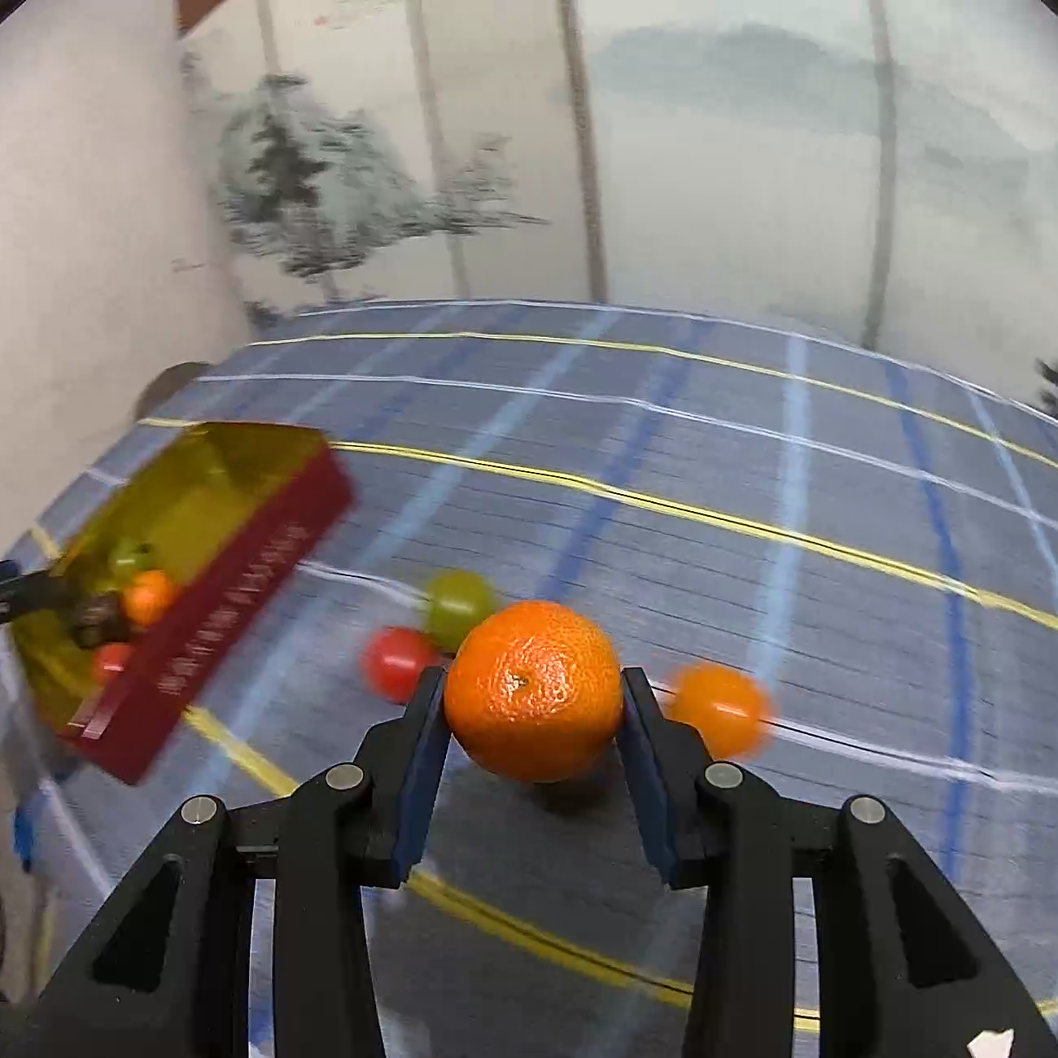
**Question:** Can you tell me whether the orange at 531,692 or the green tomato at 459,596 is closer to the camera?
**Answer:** The orange.

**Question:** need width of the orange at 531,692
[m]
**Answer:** Around 0.038 metres.

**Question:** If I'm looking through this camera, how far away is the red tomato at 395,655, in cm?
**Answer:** Around 18.8 centimetres.

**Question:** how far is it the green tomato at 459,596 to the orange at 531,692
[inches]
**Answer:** Around 4.3 inches.

